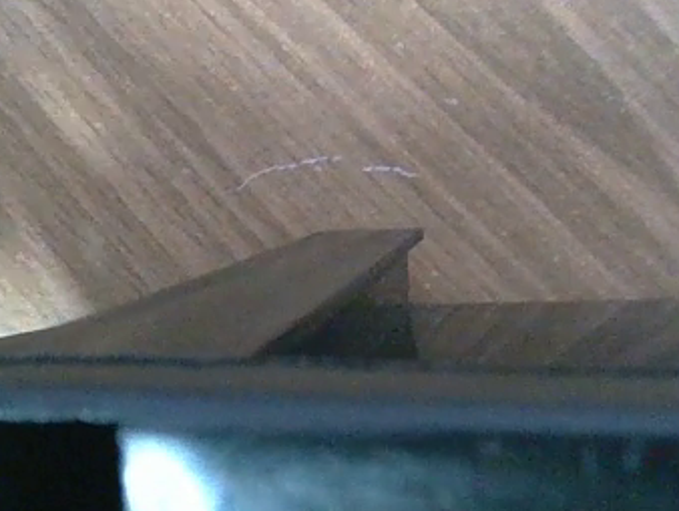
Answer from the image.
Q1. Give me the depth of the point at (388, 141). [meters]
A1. About 0.105 meters from the camera.

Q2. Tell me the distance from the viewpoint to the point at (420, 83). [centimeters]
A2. The point at (420, 83) sits about 10.3 centimeters away.

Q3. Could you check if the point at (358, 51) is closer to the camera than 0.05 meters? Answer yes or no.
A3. No.

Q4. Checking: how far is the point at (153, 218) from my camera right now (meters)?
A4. It's about 0.113 meters away.

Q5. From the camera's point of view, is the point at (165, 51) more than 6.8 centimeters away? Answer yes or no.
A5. Yes.

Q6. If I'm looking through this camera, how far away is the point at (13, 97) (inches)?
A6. Roughly 4.5 inches.

